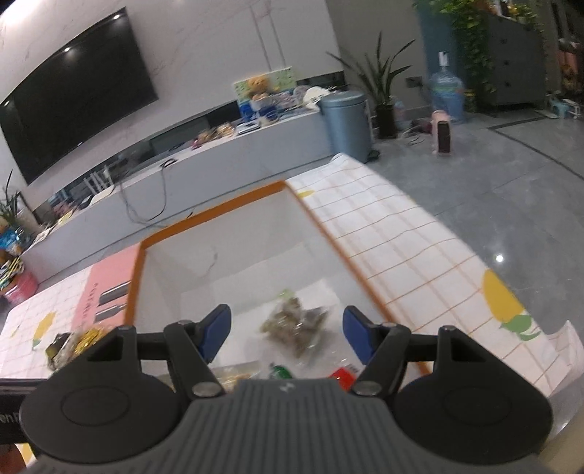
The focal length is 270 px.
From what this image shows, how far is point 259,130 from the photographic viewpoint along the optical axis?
141.2cm

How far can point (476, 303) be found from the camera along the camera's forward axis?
0.832 feet

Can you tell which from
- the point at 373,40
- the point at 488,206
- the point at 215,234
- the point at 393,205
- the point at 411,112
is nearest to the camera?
the point at 215,234

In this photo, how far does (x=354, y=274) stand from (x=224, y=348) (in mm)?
193

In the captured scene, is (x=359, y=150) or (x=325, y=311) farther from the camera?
(x=359, y=150)

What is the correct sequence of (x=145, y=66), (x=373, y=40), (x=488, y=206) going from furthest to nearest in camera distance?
1. (x=373, y=40)
2. (x=145, y=66)
3. (x=488, y=206)

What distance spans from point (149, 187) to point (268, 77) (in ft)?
3.191

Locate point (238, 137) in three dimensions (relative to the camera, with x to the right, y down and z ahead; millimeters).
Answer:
(-274, -599, 1408)

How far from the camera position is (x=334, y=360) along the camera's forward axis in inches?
10.24

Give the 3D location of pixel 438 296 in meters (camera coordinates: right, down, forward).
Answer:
(0.173, 0.058, 0.280)

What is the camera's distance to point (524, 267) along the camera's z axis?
26.68 inches

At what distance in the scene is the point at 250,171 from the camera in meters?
1.541

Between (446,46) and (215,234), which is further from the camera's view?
(446,46)

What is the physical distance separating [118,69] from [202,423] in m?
1.767

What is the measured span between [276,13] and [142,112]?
3.378 feet

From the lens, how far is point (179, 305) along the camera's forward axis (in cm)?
37.0

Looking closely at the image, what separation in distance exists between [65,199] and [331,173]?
202.2 cm

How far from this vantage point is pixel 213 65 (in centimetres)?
134.4

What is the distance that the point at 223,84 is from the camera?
4.695 ft

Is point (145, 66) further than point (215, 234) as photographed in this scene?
Yes

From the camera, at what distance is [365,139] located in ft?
4.533

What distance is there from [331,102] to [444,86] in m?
1.044

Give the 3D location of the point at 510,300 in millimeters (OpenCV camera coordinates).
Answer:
(258, 63, 239)
